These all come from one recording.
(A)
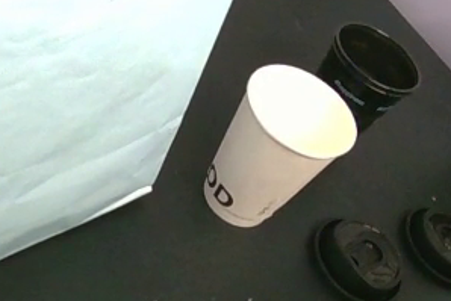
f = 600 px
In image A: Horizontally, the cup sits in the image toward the right.
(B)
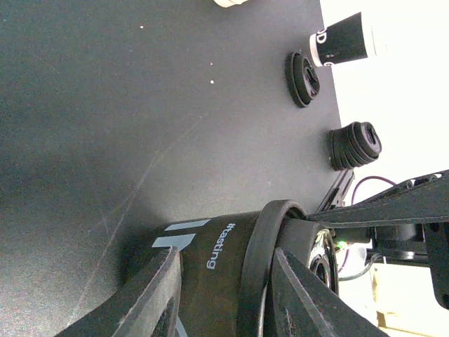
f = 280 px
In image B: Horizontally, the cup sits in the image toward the right.
